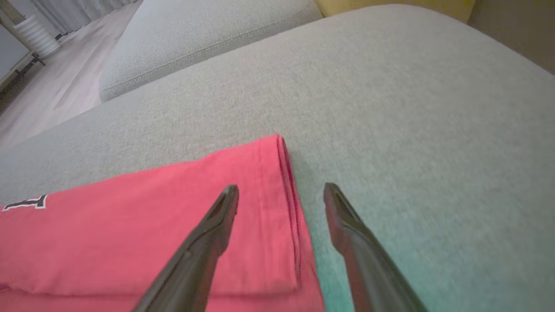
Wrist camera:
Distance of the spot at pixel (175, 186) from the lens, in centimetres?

Close to 15.4 cm.

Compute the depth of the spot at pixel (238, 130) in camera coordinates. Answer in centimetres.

Around 19.5 cm.

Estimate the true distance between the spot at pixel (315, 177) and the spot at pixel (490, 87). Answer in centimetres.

I get 17.0 cm.

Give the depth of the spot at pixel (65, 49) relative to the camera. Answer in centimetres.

That's 223.0 cm.

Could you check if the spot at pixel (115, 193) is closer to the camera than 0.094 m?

no

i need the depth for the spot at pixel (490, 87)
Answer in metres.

The depth is 0.171 m.

